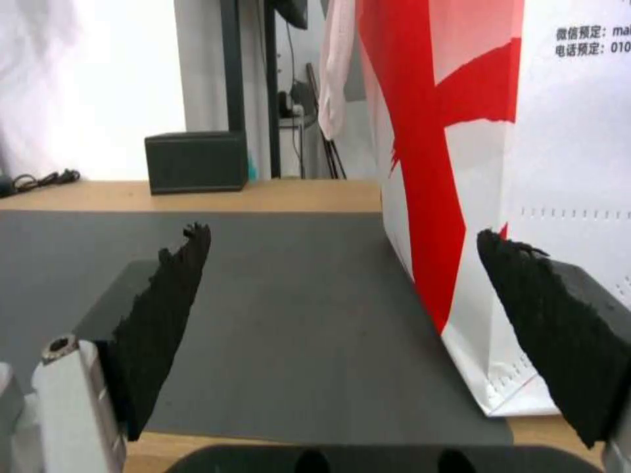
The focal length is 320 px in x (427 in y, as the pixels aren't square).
The maximum extent of the small black box is roughly 21.7 centimetres.
Judging by eye, the small black box is 71.0 centimetres from the camera.
Measured point to point, the small black box at (198, 161) and the bag at (500, 97) are 65.4 centimetres apart.
